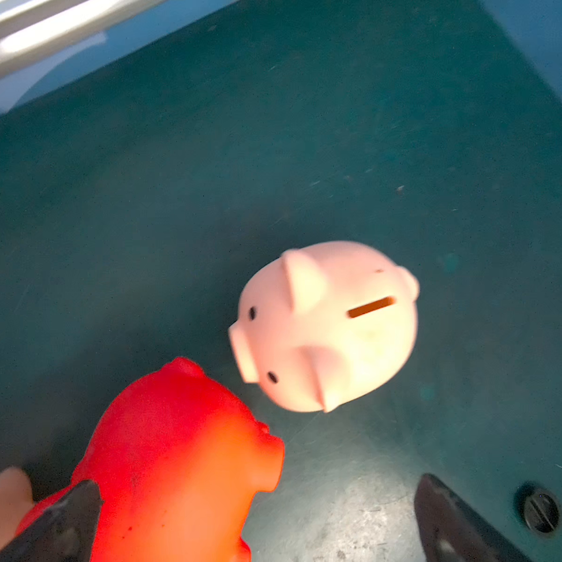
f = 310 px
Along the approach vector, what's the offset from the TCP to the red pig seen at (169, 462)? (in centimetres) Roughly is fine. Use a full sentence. The remaining forward travel before the fingers are even with the red pig seen at (169, 462) is 3 centimetres.
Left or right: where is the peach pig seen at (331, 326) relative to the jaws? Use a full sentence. With respect to the fingers, the peach pig seen at (331, 326) is located on the right.
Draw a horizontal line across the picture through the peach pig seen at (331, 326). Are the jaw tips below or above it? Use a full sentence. In the picture, the jaw tips are below the peach pig seen at (331, 326).
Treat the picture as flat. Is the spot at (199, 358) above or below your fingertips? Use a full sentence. The spot at (199, 358) appears above the fingertips in the picture.
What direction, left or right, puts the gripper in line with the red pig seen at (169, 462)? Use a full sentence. The side of the gripper that the red pig seen at (169, 462) is on is the left.
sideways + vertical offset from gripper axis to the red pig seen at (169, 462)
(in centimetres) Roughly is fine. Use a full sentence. In the gripper's frame, pointing the fingers straight at the red pig seen at (169, 462) calls for a shift of 4 centimetres to the left and 4 centimetres down.
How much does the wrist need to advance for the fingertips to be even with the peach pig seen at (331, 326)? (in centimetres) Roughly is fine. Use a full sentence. The forward offset of the peach pig seen at (331, 326) from the gripper's fingertips along the approach axis is 8 centimetres.
